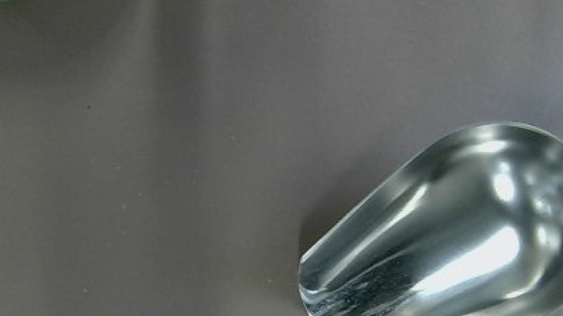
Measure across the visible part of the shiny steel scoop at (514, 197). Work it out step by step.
Actual size ≈ 9.1 cm
Edges: (488, 124), (554, 309)
Size in the image = √((554 - 488)² + (309 - 124)²) = 196 px
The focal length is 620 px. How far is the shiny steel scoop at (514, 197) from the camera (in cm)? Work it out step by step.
Depth = focal length × actual size / size in the image = 620 × 9.1 / 196 = 28.8 cm
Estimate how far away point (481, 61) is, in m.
0.321
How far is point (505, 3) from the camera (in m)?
0.320
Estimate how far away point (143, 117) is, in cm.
32.6
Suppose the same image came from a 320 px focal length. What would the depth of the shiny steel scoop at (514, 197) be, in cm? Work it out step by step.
Depth = focal length × actual size / size in the image = 320 × 9.1 / 196 = 14.9 cm
